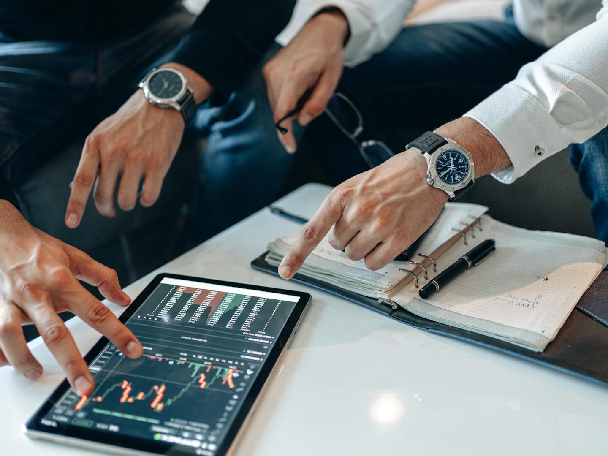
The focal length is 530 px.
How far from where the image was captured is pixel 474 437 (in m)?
0.51

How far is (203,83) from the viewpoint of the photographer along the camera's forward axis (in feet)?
3.39

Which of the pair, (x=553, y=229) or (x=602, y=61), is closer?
(x=602, y=61)

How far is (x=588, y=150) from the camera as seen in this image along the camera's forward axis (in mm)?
889

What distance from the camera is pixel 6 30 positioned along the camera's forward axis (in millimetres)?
1159

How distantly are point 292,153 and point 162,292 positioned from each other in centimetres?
62

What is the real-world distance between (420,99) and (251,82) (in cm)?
43

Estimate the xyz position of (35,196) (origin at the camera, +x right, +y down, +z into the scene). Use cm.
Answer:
(-53, -6, 106)

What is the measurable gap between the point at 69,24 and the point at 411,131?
810mm

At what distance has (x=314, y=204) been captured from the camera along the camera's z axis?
40.2 inches

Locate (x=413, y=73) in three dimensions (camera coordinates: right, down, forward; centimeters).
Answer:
(27, -38, 131)

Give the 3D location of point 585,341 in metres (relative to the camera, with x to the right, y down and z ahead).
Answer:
(0.32, 0.13, 0.59)

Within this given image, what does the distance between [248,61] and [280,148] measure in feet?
0.70

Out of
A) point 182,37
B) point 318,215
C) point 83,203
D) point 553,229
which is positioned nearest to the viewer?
point 318,215

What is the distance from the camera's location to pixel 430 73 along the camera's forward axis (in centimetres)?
130

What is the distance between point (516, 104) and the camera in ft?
2.47

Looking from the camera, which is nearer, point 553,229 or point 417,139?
point 417,139

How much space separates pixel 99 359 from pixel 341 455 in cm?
30

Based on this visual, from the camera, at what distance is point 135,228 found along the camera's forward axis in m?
1.23

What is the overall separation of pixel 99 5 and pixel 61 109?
0.24 m

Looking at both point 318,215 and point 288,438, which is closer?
point 288,438

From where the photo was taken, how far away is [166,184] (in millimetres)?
1222

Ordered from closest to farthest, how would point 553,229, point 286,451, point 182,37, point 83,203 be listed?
point 286,451 < point 83,203 < point 553,229 < point 182,37
